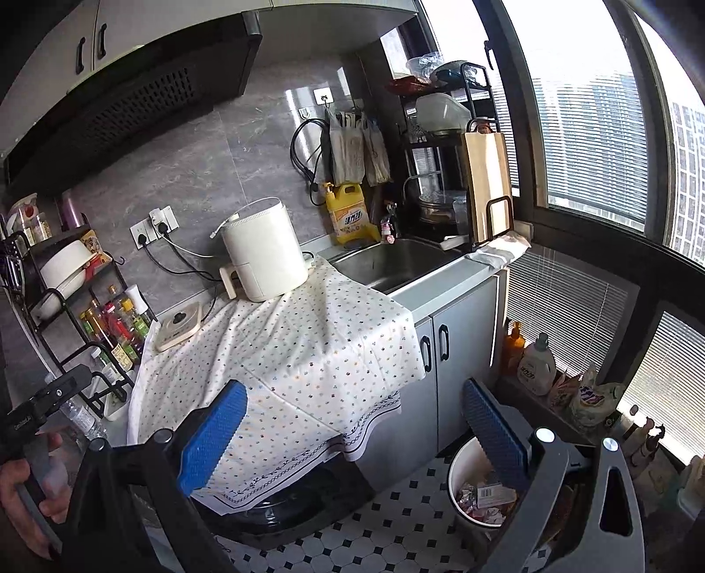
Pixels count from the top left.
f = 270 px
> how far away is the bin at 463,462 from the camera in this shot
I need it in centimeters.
50.1
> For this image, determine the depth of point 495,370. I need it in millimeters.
933
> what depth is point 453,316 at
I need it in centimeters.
67.2
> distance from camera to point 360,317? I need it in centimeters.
59.2
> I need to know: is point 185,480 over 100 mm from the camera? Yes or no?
No.
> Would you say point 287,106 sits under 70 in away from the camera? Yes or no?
Yes.
